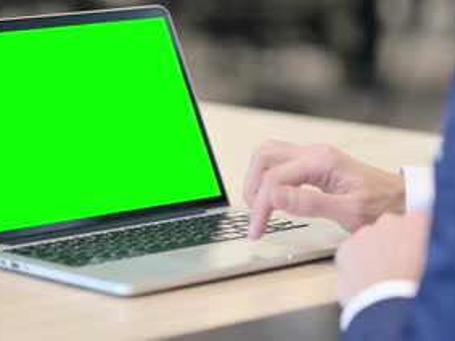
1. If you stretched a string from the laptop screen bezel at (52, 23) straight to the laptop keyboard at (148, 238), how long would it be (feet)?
0.8 feet.
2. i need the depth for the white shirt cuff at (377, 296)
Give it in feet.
6.4 feet.
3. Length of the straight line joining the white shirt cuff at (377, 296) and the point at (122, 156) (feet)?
1.4 feet.
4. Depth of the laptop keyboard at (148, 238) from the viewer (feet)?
7.3 feet.
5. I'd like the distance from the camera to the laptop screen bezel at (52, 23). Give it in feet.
7.7 feet.
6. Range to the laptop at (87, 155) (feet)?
7.5 feet.
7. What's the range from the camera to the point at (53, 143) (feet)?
7.5 feet.
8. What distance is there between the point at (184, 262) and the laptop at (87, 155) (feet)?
0.7 feet.
